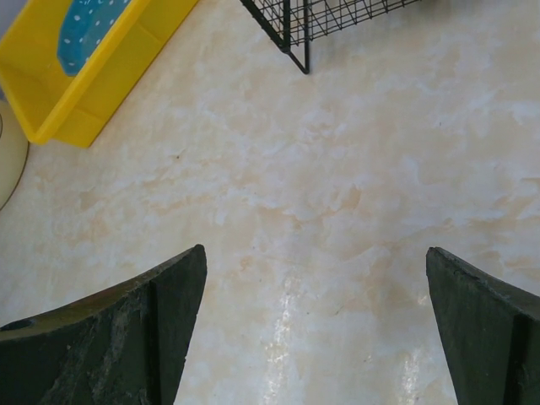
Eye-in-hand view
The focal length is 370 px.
range to the yellow tray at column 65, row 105 from gripper tips = 41.4 cm
